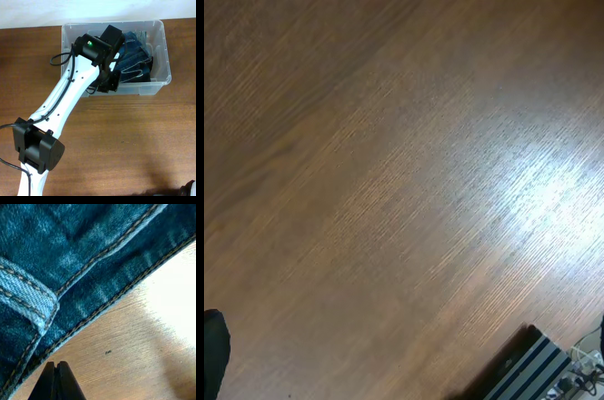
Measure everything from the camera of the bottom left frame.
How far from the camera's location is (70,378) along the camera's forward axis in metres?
0.08

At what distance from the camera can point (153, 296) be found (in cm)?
30.5

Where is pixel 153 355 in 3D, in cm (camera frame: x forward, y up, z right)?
(34.4, -8.3, 8.3)

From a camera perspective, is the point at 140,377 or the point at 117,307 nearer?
the point at 117,307

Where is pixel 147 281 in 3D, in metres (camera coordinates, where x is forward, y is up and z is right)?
(0.293, 0.028, 0.064)

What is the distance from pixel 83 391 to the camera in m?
0.33

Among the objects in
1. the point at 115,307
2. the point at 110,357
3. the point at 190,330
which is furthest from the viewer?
the point at 190,330

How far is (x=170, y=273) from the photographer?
11.79 inches

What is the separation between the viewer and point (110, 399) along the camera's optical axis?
1.156 feet

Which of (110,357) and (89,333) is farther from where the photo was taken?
(110,357)

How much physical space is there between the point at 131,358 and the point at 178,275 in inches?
5.48

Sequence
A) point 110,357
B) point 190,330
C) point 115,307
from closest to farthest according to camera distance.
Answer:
point 115,307 → point 110,357 → point 190,330

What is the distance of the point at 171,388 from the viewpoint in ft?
1.26

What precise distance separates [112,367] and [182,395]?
156mm

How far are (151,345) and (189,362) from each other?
0.08 metres

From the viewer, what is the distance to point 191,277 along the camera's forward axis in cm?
31.2

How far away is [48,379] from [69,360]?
232 mm

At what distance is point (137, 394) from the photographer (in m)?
0.36

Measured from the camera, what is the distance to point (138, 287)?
292 mm

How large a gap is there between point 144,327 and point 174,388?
145mm

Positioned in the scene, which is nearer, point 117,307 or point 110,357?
point 117,307

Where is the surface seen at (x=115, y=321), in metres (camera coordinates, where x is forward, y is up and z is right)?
(0.300, -0.028, 0.023)

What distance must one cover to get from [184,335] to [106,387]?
0.15m
